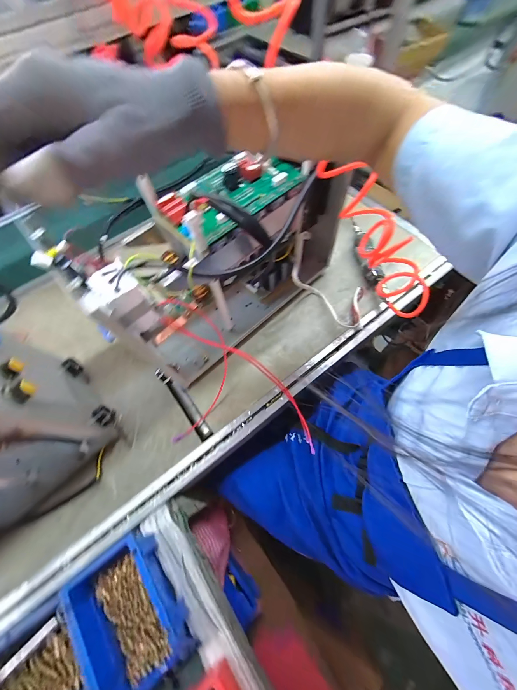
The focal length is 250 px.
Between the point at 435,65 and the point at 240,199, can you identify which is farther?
the point at 435,65

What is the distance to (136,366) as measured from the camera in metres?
0.57

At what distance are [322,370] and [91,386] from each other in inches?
19.65

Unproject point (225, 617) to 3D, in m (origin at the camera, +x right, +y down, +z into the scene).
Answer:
(-0.048, 0.397, 0.365)

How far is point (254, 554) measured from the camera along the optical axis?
687 millimetres

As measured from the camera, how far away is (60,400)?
1.316 feet

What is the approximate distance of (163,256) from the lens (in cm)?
45.1

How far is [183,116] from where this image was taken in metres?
0.17

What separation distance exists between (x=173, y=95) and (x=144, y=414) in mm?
504

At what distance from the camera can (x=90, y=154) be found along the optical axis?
143mm

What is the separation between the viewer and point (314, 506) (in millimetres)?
522

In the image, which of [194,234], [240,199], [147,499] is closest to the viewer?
[194,234]

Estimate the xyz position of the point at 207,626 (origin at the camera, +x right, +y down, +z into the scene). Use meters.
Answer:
(-0.072, 0.400, 0.357)

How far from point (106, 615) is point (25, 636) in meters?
0.10

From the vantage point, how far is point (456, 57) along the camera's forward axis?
3.346 ft

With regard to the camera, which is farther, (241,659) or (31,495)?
(31,495)

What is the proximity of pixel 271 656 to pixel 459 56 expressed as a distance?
2.07 metres

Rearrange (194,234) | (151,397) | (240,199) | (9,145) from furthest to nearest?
(151,397) → (240,199) → (194,234) → (9,145)

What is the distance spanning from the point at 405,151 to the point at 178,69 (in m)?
0.20

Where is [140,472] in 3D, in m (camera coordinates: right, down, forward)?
(-0.225, 0.243, 0.477)

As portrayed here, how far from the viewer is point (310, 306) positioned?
590 mm

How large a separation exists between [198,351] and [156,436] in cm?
18.8
